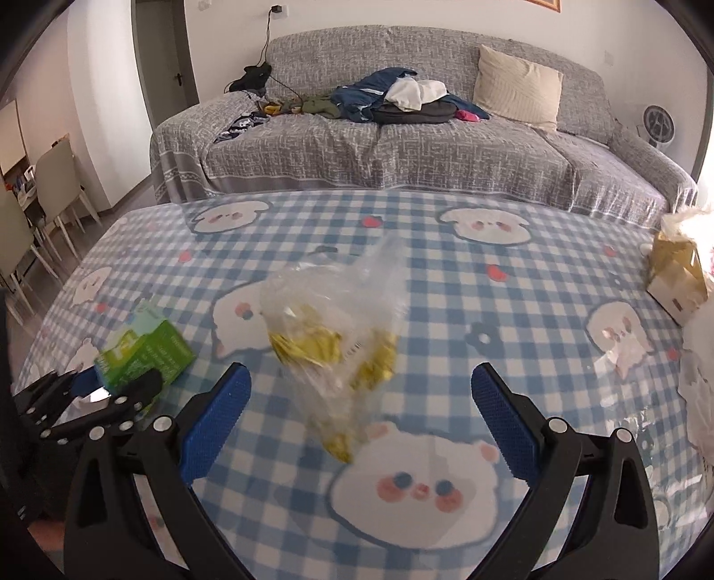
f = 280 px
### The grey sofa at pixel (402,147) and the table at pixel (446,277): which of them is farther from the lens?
Between the grey sofa at pixel (402,147) and the table at pixel (446,277), the greater distance from the camera belongs to the grey sofa.

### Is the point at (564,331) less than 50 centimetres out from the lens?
Yes

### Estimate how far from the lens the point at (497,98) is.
Measured from the camera, the point at (497,98) is 89.4 centimetres away.

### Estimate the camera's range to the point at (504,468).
The camera's distance to the point at (504,468) comes out to 12.8 centimetres.

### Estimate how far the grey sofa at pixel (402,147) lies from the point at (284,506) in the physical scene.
distance from the point at (284,506) to the grey sofa at pixel (402,147) is roughly 82.6 centimetres

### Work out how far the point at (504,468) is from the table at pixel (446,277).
Measured in 3D, the distance from the point at (504,468) to the table at pixel (446,277) is 16.4 centimetres.

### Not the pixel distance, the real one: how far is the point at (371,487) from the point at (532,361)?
The point at (371,487) and the point at (532,361) sit about 14.5 centimetres from each other.

